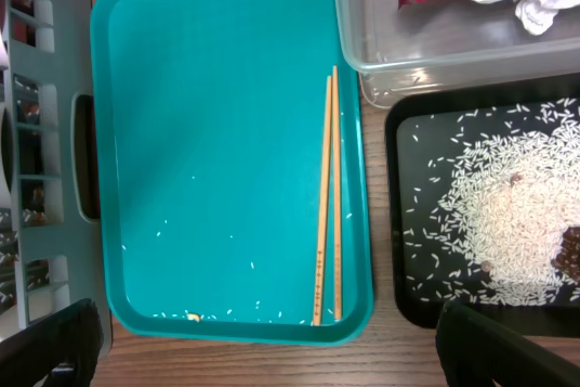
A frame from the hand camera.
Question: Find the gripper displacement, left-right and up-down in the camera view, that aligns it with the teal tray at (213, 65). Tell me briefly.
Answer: Shift it 0.060 m to the left and 0.037 m up.

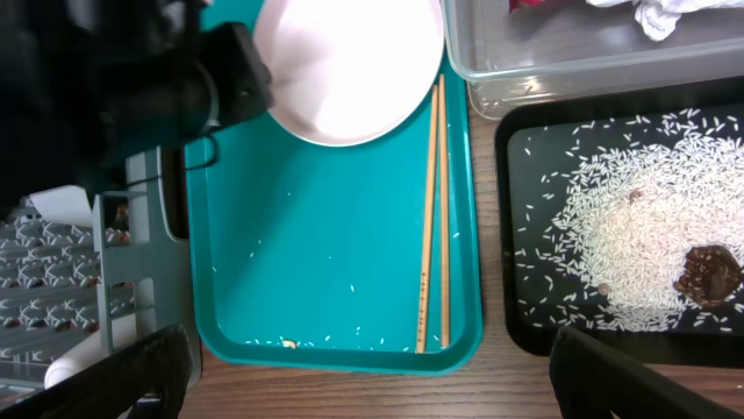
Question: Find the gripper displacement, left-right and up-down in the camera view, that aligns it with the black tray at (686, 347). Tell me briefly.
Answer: Shift it 0.230 m to the right and 0.134 m down.

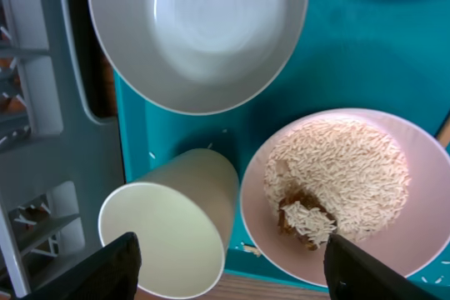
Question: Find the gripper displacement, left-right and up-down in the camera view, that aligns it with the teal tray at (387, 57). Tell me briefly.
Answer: Shift it 0.097 m to the right and 0.054 m up.

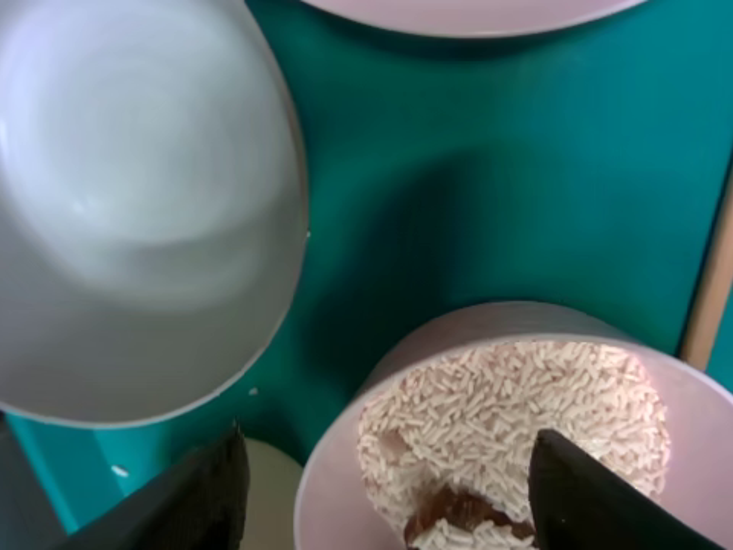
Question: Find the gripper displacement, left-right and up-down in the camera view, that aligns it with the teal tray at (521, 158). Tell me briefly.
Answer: Shift it 0.037 m to the right and 0.043 m up.

